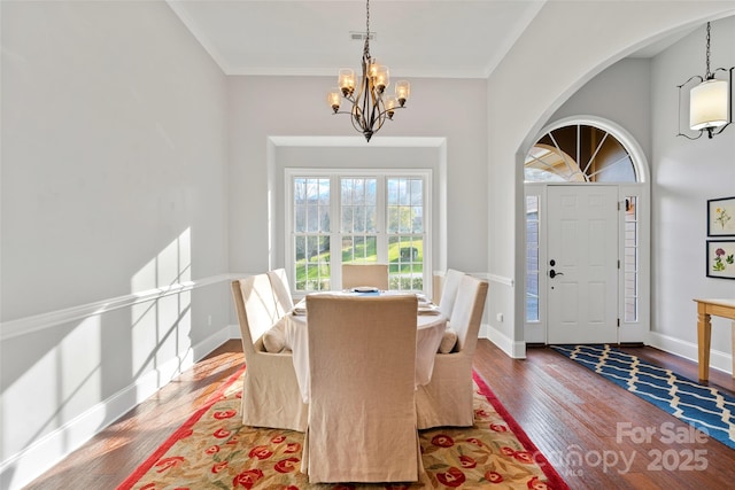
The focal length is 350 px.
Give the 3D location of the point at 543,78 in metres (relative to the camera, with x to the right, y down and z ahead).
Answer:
(1.71, -1.61, 3.40)

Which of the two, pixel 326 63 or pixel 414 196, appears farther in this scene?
pixel 414 196

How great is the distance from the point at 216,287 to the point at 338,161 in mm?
2389

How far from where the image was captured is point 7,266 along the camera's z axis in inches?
69.0

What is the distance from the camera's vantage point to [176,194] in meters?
3.34

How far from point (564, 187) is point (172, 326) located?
4.63m

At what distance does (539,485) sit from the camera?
5.93 feet

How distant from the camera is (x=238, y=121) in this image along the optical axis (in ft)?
15.1

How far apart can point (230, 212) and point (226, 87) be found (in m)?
1.62

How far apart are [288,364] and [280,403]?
28cm

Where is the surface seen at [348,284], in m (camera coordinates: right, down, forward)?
(-0.22, 0.45, 4.02)

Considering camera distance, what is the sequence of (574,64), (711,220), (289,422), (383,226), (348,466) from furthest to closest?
(383,226)
(711,220)
(574,64)
(289,422)
(348,466)

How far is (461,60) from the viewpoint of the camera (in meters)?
4.37

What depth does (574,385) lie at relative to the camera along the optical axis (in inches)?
122

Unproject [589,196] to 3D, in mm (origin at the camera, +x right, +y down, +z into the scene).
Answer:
(2751, -597, 4348)

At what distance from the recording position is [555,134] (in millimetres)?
4449

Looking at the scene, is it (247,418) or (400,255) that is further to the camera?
(400,255)

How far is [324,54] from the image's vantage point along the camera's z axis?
420 cm

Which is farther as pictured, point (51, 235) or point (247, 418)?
point (247, 418)

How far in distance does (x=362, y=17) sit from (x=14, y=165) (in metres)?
3.07

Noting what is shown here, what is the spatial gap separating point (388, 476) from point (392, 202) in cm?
392

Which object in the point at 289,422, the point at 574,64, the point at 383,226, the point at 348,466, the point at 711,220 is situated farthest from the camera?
the point at 383,226

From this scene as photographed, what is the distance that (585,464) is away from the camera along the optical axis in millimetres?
2004
